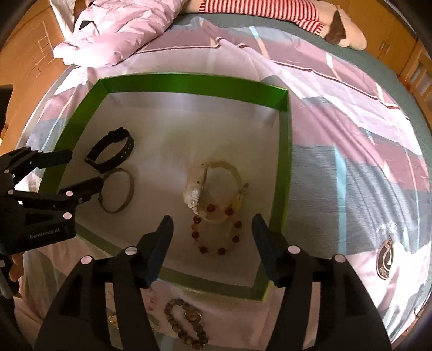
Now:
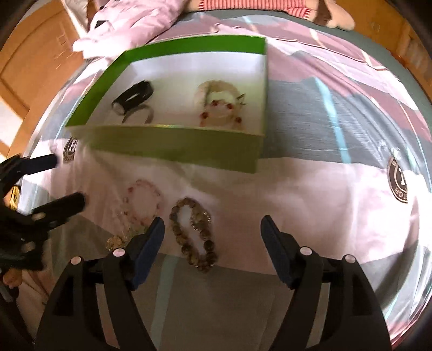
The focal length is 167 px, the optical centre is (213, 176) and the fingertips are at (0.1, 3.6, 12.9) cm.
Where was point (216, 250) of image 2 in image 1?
[207, 336]
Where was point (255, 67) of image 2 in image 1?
[266, 123]
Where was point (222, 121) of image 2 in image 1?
[218, 225]
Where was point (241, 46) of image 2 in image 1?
[252, 95]
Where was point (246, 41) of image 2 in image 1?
[261, 90]
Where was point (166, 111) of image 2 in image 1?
[150, 181]
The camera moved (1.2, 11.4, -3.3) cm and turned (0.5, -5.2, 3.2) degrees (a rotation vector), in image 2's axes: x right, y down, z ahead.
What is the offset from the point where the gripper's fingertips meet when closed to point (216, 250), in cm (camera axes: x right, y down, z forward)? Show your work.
Same point in image 1: (207, 336)
Lens distortion: too large to triangulate
Estimated depth ≈ 15.5 cm
Right of the camera ≈ 0.3 cm
Down from the camera ≈ 7.4 cm
From the fingertips = (right, down, depth) - fingertips = (0.3, 7.4, 15.5) - (0.1, 3.6, 12.9) = (0.2, 3.8, 2.6) cm
Between the fingers? no
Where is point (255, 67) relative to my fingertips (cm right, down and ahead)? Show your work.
Same point in image 1: (266, 123)
Lens distortion: too large to triangulate
Estimated depth ≈ 23.9 cm
Right of the camera ≈ 7.4 cm
Down from the camera ≈ -19.0 cm
From the fingertips = (right, down, depth) - fingertips = (7.4, -19.0, 23.9) - (0.1, 3.6, 12.9) = (7.3, -22.6, 11.0) cm
Between the fingers? no
